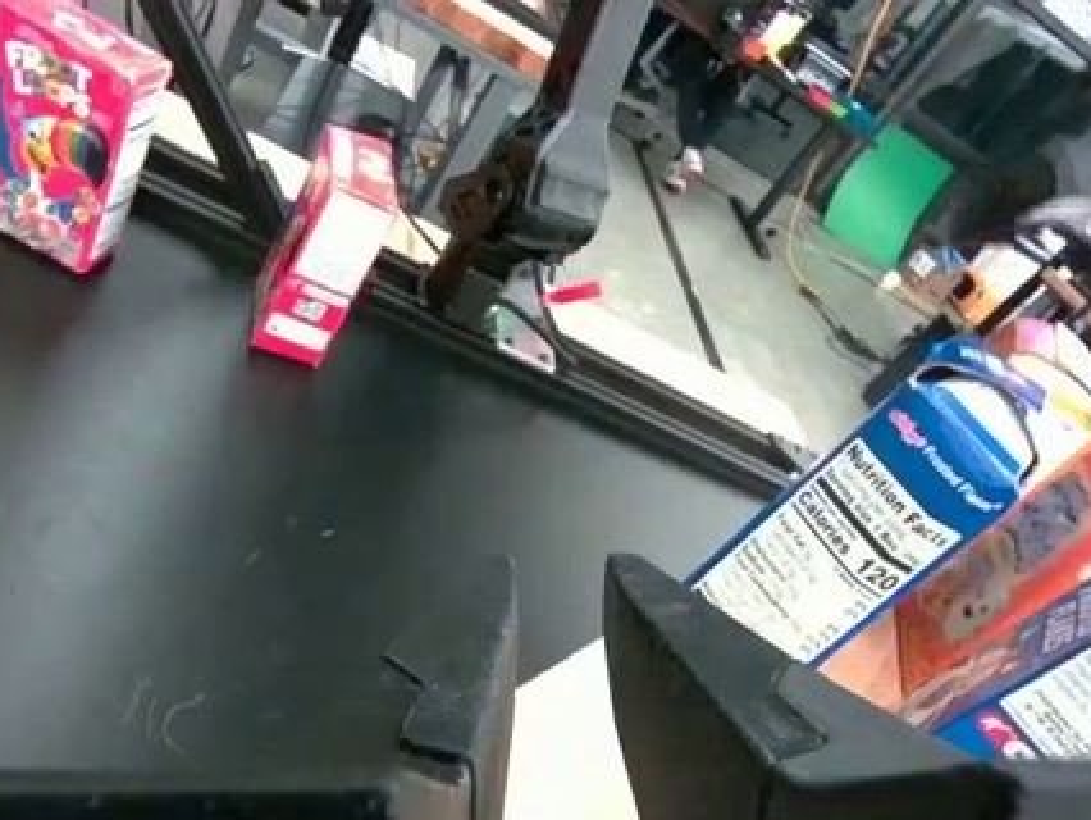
the red box seen at (344, 208) real-world length: 5 in
the red box seen at (344, 208) depth value: 18 in
the blue cereal box seen at (925, 472) depth (from camera): 8 in
